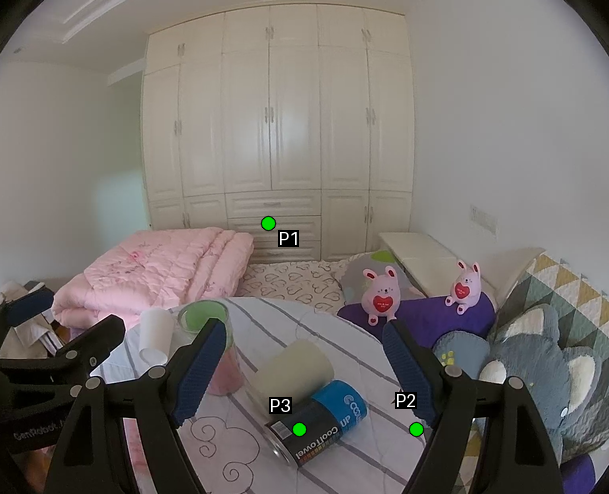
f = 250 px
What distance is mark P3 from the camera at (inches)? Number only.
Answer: 7.8
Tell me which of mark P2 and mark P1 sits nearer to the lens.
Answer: mark P2
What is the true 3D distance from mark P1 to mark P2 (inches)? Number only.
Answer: 75.5
